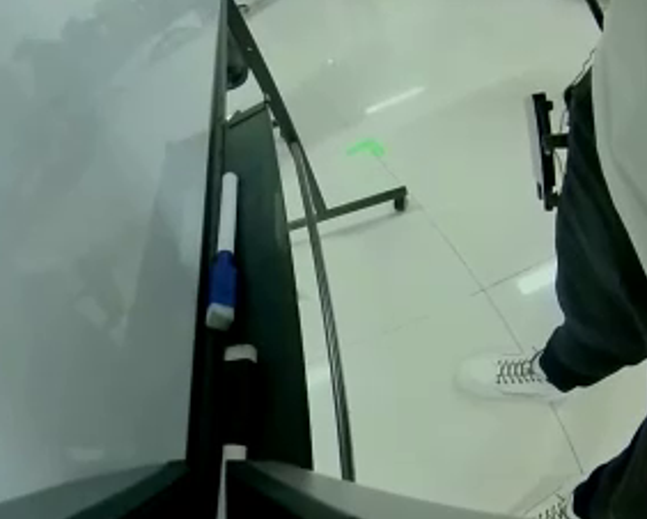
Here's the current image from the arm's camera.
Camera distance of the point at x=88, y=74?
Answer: 11.7 centimeters.
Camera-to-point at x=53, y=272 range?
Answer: 7.6 centimeters.
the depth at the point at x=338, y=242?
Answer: 129.5 centimeters.
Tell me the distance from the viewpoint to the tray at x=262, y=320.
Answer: 15.4 centimeters.
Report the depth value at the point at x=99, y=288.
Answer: 9.4 centimeters.
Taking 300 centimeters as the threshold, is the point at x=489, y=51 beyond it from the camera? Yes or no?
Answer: No.
